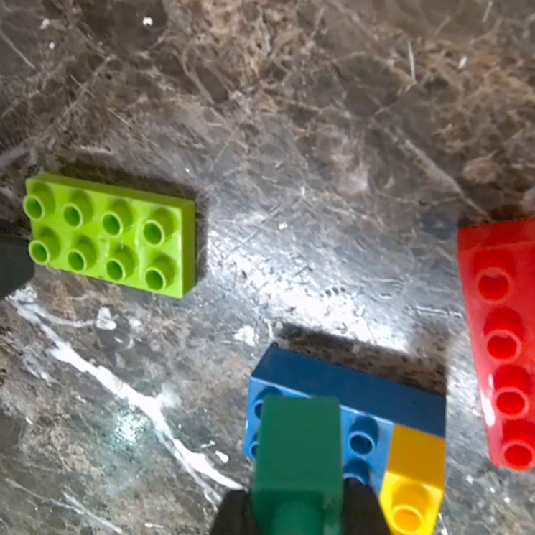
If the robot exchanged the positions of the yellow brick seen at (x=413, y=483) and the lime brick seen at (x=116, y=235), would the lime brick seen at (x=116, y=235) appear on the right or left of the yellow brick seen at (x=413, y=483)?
Right.
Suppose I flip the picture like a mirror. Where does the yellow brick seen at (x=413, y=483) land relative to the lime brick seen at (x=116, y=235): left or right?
Left.
